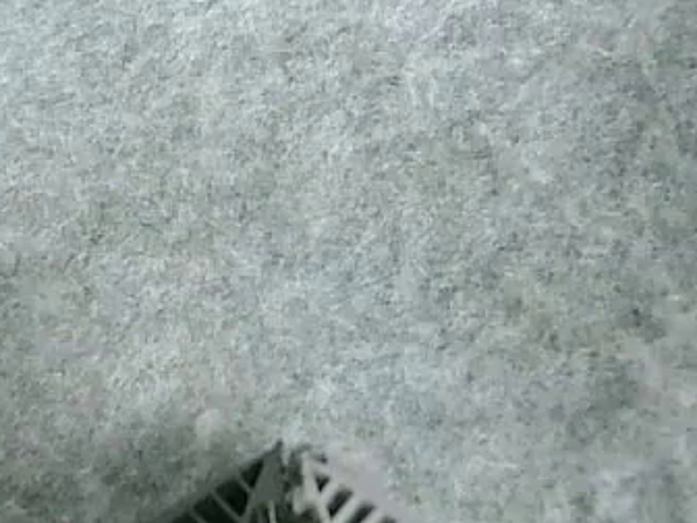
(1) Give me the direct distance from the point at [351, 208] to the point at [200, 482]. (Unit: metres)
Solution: I'd say 0.058 m.
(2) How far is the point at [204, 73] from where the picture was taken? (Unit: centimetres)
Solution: The depth is 20.1 cm.
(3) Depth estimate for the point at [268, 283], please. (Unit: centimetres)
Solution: I'd say 17.5 cm.
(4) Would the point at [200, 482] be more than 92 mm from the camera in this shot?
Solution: Yes
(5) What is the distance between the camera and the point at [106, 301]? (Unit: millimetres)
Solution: Depth: 181 mm.
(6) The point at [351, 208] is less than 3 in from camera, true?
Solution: No
